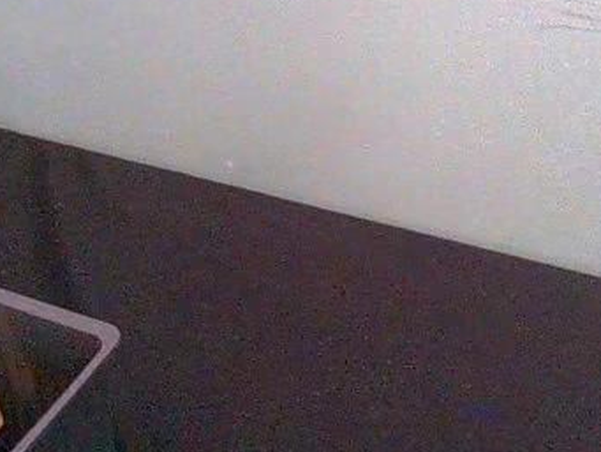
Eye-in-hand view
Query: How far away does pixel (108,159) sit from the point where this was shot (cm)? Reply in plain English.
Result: In camera coordinates, pixel (108,159) has a depth of 48.9cm.
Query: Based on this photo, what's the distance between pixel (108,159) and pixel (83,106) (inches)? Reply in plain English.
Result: Pixel (108,159) and pixel (83,106) are 1.7in apart.
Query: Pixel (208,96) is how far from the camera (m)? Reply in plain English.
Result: Relative to the camera, pixel (208,96) sits at a depth of 0.457m.
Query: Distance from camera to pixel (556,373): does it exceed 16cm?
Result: yes
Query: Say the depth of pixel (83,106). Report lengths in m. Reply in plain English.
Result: Along the camera's viewing axis, pixel (83,106) is 0.494m out.
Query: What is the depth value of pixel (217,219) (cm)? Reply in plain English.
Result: In camera coordinates, pixel (217,219) has a depth of 43.5cm.
